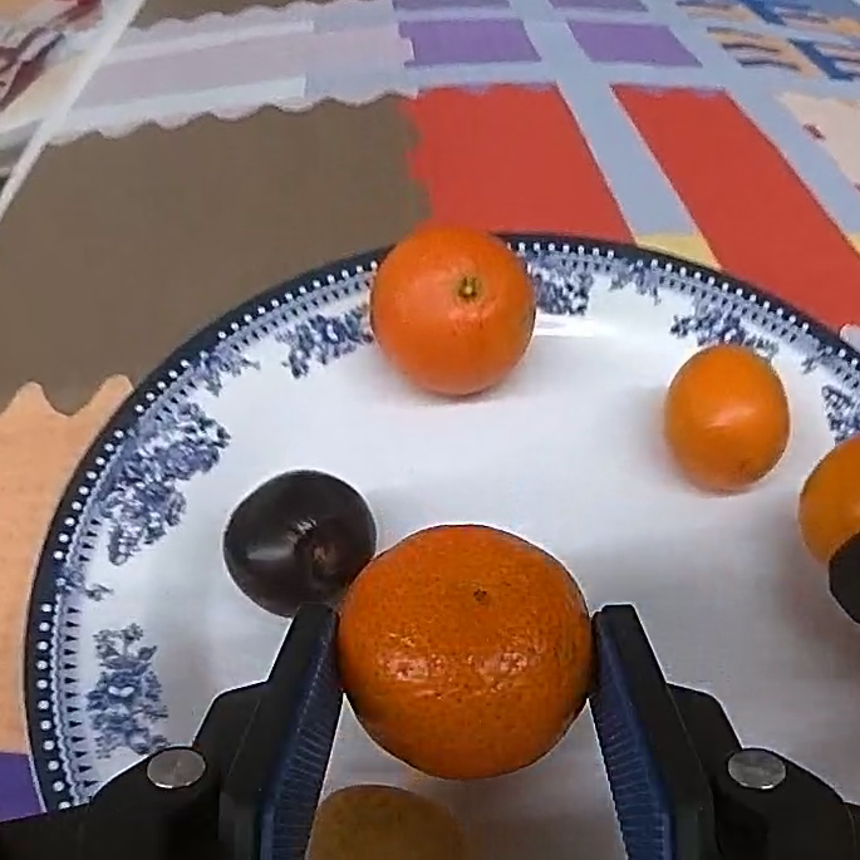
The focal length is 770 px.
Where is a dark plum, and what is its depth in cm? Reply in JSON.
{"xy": [290, 535], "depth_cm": 14.0}
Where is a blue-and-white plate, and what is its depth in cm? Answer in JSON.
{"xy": [68, 580], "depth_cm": 14.5}
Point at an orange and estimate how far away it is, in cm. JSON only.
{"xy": [466, 668], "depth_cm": 10.0}
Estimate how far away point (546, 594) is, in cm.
10.9
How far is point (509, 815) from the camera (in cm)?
12.8
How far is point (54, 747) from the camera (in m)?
0.121
